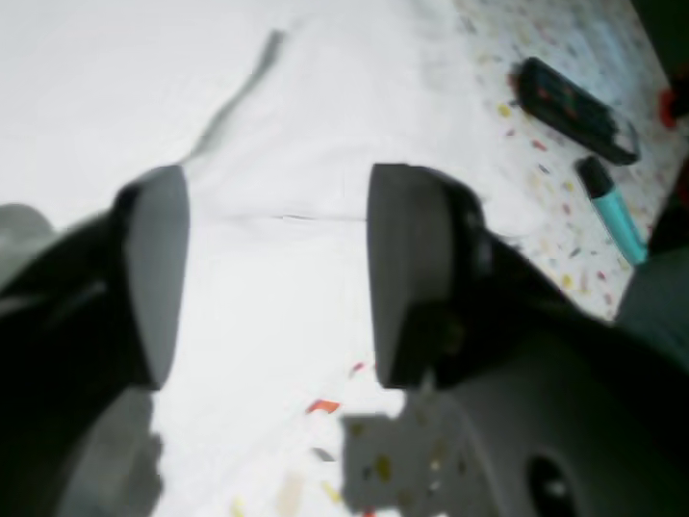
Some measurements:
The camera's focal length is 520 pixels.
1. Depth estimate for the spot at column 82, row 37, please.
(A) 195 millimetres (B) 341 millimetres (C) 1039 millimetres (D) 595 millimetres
(A) 195 millimetres
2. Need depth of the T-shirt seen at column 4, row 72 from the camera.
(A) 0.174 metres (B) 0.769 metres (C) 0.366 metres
(A) 0.174 metres
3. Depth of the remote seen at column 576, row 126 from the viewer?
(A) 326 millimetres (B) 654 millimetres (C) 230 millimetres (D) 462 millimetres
(D) 462 millimetres
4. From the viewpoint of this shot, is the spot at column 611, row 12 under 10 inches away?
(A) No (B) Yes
(A) No
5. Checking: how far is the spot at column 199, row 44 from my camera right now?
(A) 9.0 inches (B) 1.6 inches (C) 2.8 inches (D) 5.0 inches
(A) 9.0 inches
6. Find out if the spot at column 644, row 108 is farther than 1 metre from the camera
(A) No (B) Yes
(A) No
